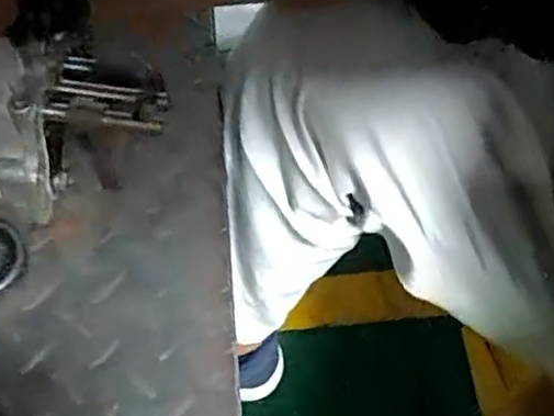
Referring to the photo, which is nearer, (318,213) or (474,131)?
(474,131)

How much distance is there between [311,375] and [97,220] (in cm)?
66.7

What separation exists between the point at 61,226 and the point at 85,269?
3.3cm

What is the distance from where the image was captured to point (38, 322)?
43.7 centimetres

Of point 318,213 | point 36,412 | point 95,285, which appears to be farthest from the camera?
point 318,213

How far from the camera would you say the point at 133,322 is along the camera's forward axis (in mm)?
438

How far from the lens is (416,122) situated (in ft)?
1.38

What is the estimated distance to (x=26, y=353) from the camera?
425mm

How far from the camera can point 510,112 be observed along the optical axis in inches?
16.81

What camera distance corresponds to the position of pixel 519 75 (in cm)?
41.5

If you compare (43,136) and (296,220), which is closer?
(43,136)

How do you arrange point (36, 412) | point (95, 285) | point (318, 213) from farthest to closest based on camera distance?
point (318, 213) > point (95, 285) > point (36, 412)

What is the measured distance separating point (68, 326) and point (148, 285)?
5.2cm

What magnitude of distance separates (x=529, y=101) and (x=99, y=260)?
0.907ft

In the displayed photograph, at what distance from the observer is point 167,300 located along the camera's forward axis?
447 millimetres

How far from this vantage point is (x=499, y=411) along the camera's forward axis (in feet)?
2.73

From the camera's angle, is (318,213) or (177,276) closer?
(177,276)

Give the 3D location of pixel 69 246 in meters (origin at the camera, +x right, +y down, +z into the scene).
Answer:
(-0.129, 0.024, 0.460)

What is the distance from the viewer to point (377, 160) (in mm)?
437

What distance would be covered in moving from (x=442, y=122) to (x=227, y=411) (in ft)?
0.67

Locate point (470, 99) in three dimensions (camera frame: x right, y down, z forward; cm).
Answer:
(11.1, -6.2, 41.7)

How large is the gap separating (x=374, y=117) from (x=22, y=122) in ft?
0.66

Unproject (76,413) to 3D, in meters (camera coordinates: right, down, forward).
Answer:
(-0.110, 0.112, 0.408)
